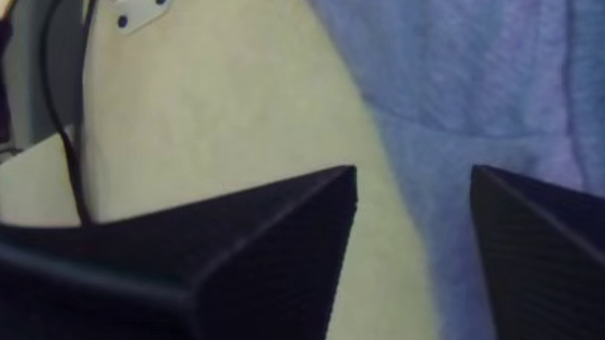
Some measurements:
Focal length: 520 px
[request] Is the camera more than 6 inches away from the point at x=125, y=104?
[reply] Yes
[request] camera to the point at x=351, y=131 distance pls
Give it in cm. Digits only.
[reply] 19.3
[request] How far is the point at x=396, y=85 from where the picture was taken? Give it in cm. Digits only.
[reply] 15.6
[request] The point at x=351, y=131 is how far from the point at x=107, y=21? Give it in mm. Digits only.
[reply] 200
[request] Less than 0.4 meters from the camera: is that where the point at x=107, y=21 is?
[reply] Yes
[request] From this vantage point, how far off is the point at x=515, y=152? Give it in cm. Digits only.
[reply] 12.4
